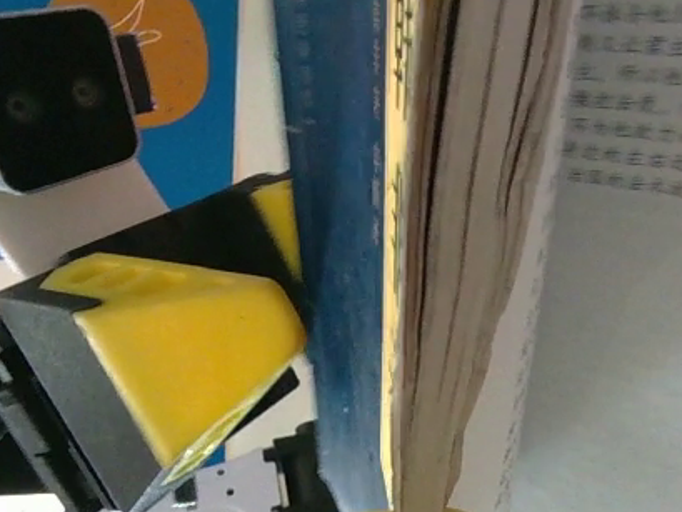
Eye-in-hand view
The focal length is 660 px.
Do you think the spot at pixel (47, 462) or the spot at pixel (157, 401) is closer to the camera? Use a full sentence.
Answer: Between the spot at pixel (47, 462) and the spot at pixel (157, 401), the one that comes first in depth is the spot at pixel (157, 401).
How far off is the spot at pixel (431, 479) from whoever took this picture? Use a full sentence.
Answer: In this image, the depth of the spot at pixel (431, 479) is roughly 7.1cm.
How far is the spot at pixel (62, 45) from me, looking through this camera? Use a full sentence.
Answer: The spot at pixel (62, 45) is at a depth of 18.6cm.
What's the camera's distance to the spot at pixel (5, 19)? Use a full sentence.
Answer: Relative to the camera, the spot at pixel (5, 19) sits at a depth of 17.5cm.
Could you tell me how far apart the spot at pixel (62, 45) and the spot at pixel (40, 195) really are? Use a full sentence.
Answer: Going straight from the spot at pixel (62, 45) to the spot at pixel (40, 195) covers 4.1cm.
